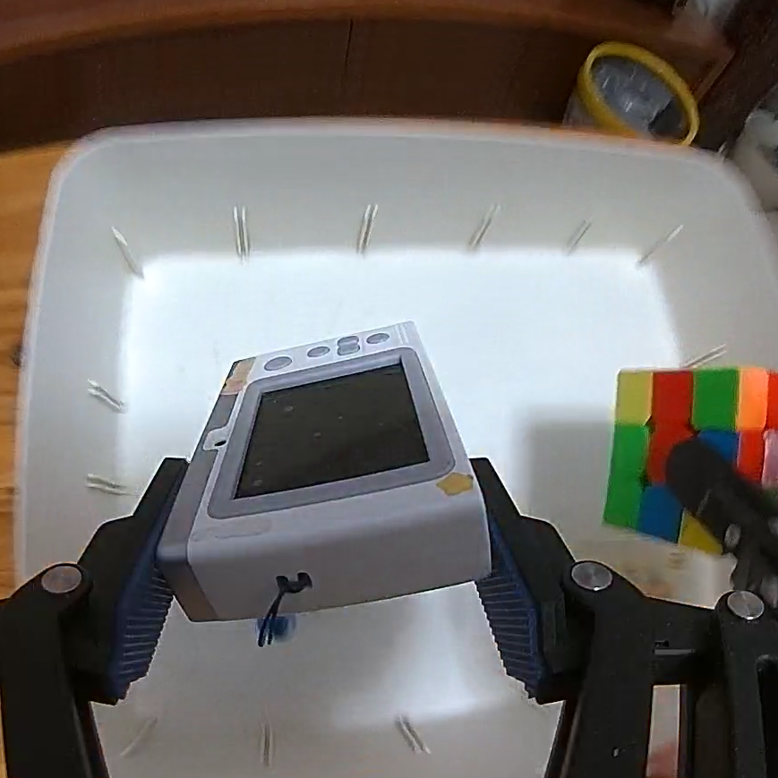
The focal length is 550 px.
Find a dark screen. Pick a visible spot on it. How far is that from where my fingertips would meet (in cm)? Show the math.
Where the fingertips would meet: pixel (321, 473), depth ≈ 13.1 cm
Dark screen: pixel (330, 448), depth ≈ 10.4 cm
Forward = object depth - fingertip depth = 10.4 - 13.1 = -2.7 cm
Right of the fingertips ≈ 0.2 cm
Down from the fingertips ≈ -1.2 cm
Total distance = √(forward² + right² + down²) = √((-2.7)² + 0.2² + (-1.2)²) = 3.0 cm
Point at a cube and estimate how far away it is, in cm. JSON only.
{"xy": [711, 421], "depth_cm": 12.6}
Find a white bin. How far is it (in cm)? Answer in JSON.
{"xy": [411, 161], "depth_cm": 21.1}
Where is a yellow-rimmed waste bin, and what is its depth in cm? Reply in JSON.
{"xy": [639, 89], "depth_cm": 86.1}
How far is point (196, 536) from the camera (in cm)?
8.7
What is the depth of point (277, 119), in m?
1.020
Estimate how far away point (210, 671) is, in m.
0.194
